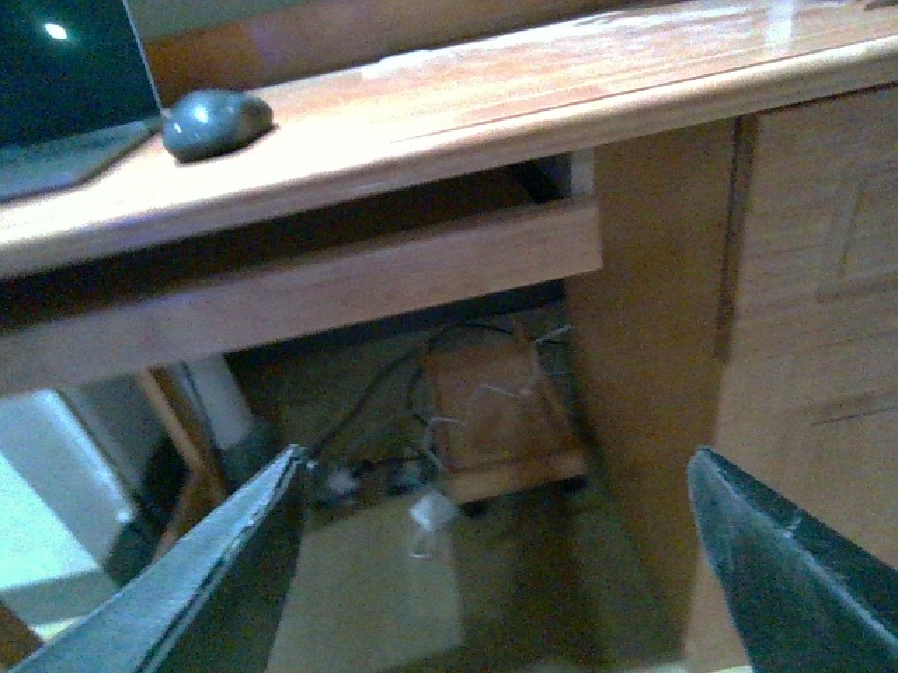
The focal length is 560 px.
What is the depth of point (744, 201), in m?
0.37
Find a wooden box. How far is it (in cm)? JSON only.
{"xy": [500, 408], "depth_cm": 118.1}
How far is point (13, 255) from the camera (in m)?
0.32
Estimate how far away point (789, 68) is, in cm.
30.7
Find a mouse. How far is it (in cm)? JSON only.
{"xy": [216, 121], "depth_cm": 37.0}
